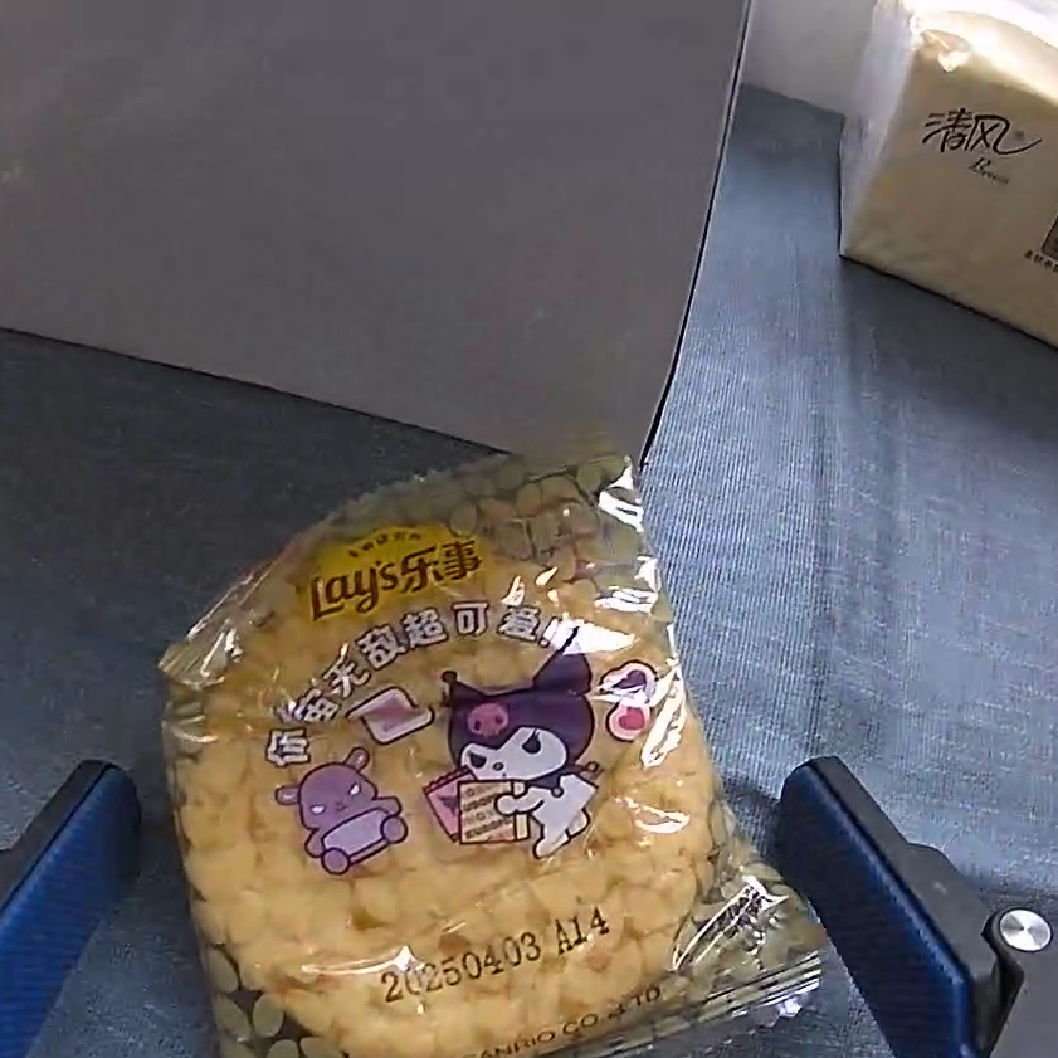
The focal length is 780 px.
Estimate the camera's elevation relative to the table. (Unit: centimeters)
12 centimetres.
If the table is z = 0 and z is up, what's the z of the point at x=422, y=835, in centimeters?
2 centimetres.
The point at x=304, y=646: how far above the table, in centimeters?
2 centimetres.
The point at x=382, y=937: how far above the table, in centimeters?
2 centimetres.
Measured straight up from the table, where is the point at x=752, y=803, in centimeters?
0 centimetres.
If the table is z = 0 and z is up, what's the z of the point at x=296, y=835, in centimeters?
2 centimetres.
